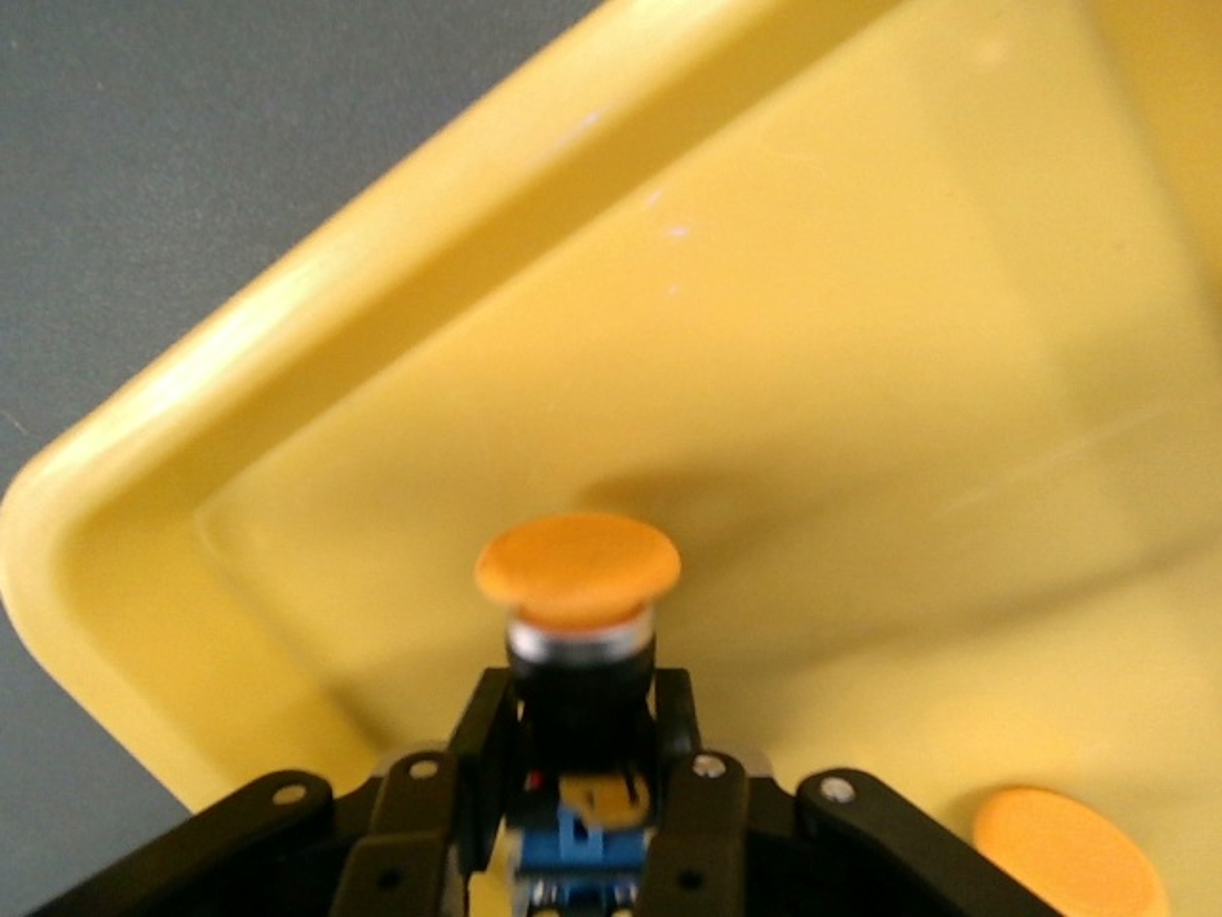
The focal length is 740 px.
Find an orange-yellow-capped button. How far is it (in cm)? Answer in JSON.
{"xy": [579, 572], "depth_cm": 13.5}
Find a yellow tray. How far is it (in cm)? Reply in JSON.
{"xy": [833, 291], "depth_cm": 14.9}
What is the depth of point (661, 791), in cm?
12.9
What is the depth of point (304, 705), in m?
0.184
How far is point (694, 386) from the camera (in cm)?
15.7
